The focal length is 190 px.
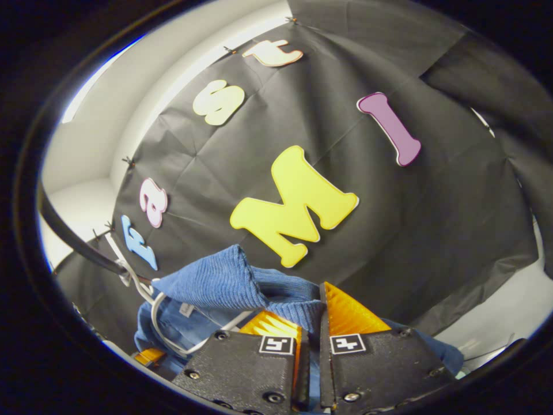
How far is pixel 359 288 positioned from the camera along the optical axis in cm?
56.1

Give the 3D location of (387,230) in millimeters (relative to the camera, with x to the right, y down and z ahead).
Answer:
(356, 84, 512)

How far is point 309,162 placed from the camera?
0.523 metres

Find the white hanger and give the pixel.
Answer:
(156,317)

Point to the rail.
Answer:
(75, 236)

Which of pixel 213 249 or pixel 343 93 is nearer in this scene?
pixel 343 93

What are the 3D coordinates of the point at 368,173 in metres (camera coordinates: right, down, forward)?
(0.271, -0.118, 0.494)

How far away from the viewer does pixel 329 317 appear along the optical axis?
8.3 centimetres

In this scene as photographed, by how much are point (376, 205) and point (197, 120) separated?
74.0 cm

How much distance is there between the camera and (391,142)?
0.461 meters

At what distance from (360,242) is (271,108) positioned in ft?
1.910

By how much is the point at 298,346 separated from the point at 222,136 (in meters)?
0.663

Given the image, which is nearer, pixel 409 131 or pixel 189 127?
pixel 409 131

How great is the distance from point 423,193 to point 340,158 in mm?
322

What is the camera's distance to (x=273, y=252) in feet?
1.924

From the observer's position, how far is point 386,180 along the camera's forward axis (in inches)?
19.13

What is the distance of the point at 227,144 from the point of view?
0.583m

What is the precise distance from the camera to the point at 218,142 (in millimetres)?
591

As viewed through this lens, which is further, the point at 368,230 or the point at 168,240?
the point at 168,240
